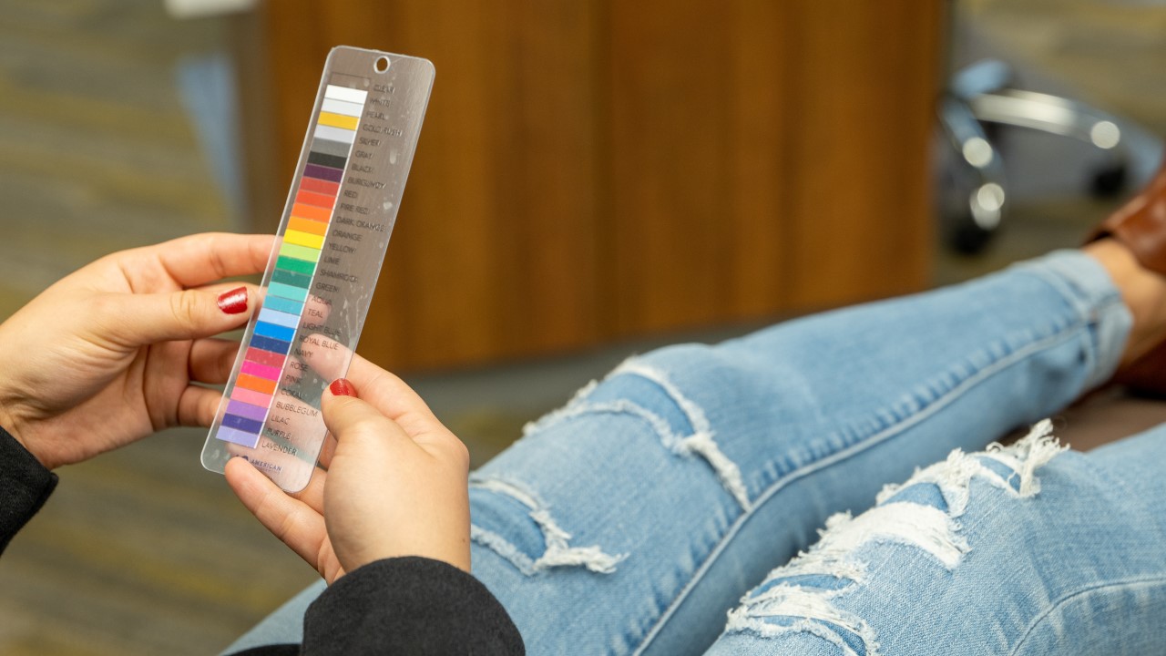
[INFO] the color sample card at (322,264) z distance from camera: 0.754 m.
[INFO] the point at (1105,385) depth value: 0.974 m.
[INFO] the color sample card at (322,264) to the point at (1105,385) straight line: 0.460 m.
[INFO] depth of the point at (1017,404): 0.907 m.
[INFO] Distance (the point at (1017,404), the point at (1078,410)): 0.069 m.
